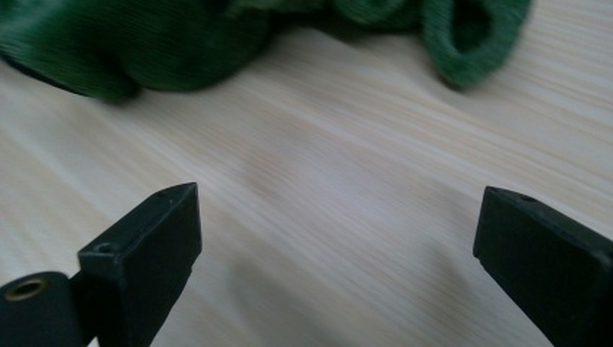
Q: Which is the more faraway one, the spot at pixel x=262, y=29 or the spot at pixel x=168, y=269?
A: The spot at pixel x=262, y=29
Q: What's the z-distance of the spot at pixel x=208, y=26 from the camera?
A: 13.4 centimeters
Q: Let me know whether the spot at pixel x=544, y=135 is farther from the camera than 24 centimeters. True or false?
A: False
Q: What's the distance to the spot at pixel x=301, y=276 from the camera position?
A: 10.9 centimeters
Q: Give me the depth of the spot at pixel x=114, y=193.
A: 12.7 centimeters
